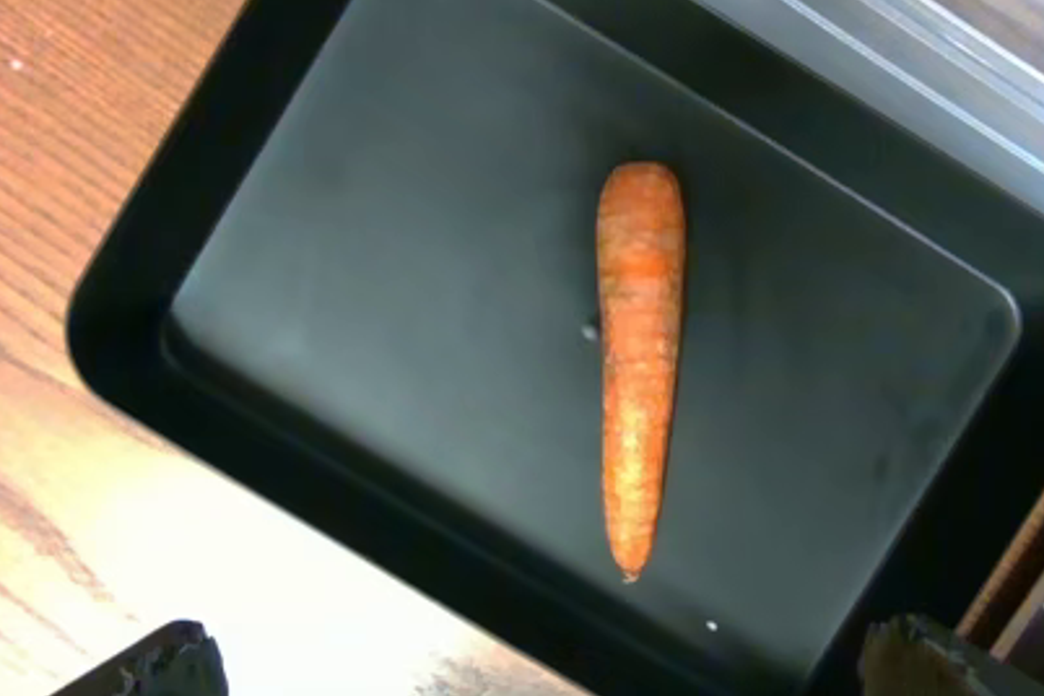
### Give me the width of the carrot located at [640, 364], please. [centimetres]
2.2 cm

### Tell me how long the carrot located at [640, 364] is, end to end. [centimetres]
12.9 cm

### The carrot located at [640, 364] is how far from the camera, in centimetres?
25.6 cm

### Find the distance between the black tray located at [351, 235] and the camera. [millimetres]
276 mm

